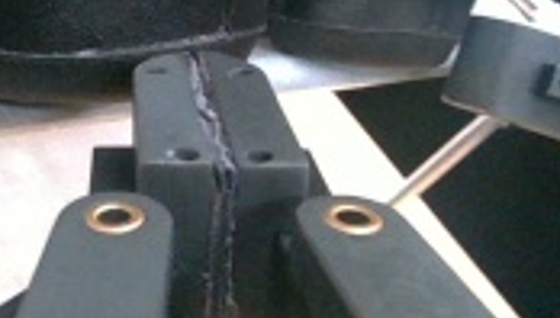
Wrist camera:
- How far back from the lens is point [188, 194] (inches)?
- 3.4 inches
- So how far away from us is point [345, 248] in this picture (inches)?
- 2.9 inches
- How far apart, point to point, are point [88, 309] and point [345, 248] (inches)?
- 1.1 inches
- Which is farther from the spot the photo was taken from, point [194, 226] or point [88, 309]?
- point [194, 226]
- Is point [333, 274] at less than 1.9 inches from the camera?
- no
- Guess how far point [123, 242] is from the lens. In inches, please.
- 2.8 inches
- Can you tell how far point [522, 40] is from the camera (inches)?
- 7.1 inches
